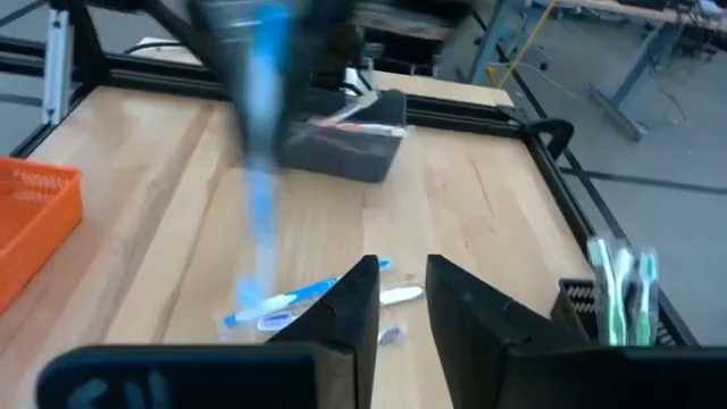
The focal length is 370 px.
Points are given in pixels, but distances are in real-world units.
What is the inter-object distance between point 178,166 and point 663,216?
245.8 centimetres

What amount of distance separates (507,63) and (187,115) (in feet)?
9.959

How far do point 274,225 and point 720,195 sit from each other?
2.956m

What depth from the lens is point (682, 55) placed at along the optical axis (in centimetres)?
265.4

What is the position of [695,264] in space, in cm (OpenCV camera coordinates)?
(163.1, 28.5, 178.6)

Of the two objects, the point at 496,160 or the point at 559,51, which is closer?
the point at 496,160

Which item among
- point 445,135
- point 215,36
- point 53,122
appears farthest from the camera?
point 445,135

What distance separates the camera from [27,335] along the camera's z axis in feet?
1.018

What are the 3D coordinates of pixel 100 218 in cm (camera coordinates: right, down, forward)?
(-29.5, 1.4, 40.4)

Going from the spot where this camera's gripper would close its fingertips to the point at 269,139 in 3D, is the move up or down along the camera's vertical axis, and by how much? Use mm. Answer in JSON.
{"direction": "up", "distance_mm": 46}

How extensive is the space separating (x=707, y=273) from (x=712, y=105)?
2484mm

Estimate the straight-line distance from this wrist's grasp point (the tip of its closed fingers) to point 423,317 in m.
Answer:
0.298

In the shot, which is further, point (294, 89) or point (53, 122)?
point (53, 122)

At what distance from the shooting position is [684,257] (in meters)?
1.806

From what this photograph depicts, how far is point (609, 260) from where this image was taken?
0.398 metres

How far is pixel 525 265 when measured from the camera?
46.0 centimetres

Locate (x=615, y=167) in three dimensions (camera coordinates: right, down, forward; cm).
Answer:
(158.1, -24.5, 229.4)

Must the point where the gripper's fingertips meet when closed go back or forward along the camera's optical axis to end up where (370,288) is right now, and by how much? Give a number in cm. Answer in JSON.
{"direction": "back", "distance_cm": 2.8}

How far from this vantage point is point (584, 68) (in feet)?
11.136

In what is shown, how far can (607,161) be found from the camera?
232.3 cm

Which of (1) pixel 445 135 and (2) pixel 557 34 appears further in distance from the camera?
(2) pixel 557 34

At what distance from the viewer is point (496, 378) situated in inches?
2.39

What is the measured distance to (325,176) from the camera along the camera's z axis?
20.20 inches

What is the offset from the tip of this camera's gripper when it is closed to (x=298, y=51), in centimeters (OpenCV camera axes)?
(-3.8, -8.2, 4.0)

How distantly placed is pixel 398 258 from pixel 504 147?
33.6cm

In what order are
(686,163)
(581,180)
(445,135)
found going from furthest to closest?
(686,163)
(581,180)
(445,135)

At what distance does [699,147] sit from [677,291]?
170.8cm
